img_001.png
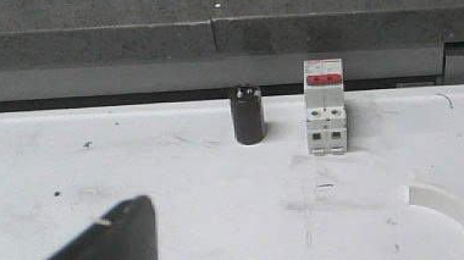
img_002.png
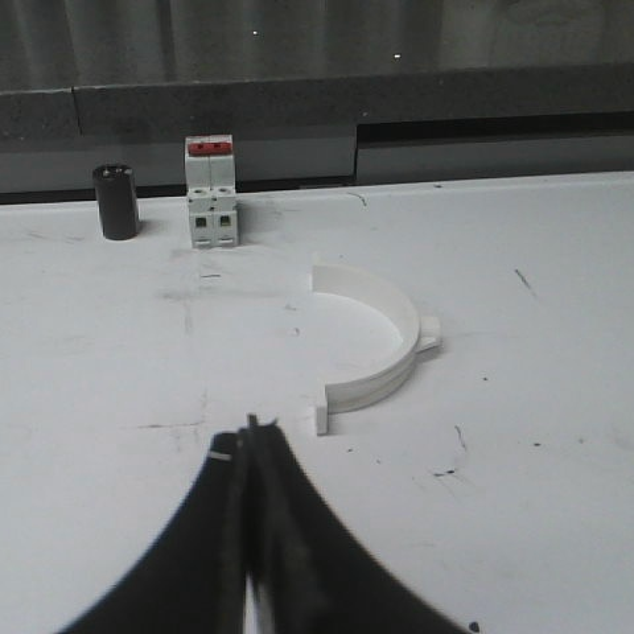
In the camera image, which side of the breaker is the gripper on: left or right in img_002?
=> right
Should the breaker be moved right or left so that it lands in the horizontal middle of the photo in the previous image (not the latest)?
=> left
